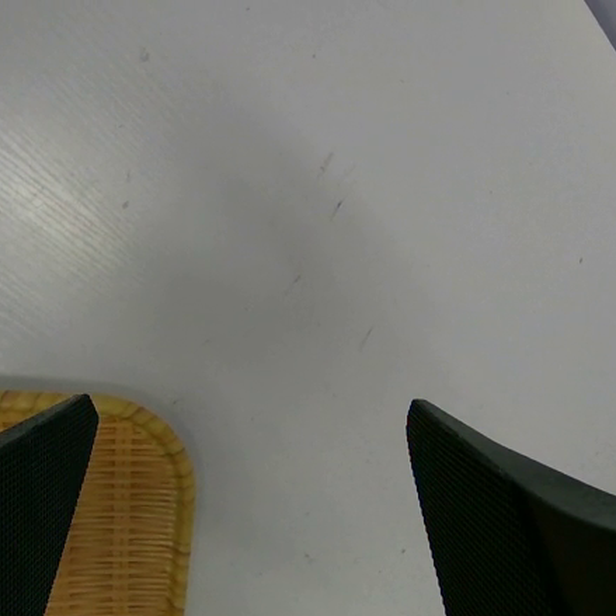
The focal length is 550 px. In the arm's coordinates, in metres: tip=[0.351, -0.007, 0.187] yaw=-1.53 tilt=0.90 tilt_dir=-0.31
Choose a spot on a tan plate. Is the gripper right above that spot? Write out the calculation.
Tan plate: pixel (114, 613)
Going straight down, the gripper lands at: (141, 355)
Error right in the image: about -0.018 m
Error up in the image: about -0.145 m
Image right, in the arm's axes = (cos(yaw), sin(yaw)) = (cos(-1.53), sin(-1.53)) = (0.041, -0.999)
Image up, in the arm's axes = (-sin(yaw), cos(yaw)) = (0.999, 0.041)
Move = error right * image right + error up * image up = -0.018 * (0.041, -0.999) + (-0.145) * (0.999, 0.041) = (-0.146, 0.012) m
Goal = tip + move = (0.351, -0.007) + (-0.146, 0.012) = (0.205, 0.005) m
Length of the move = sqrt((-0.146)^2 + 0.012^2) = 0.146 m
Lined up (within 0.02 m)? 0.146 >= 0.02, so no
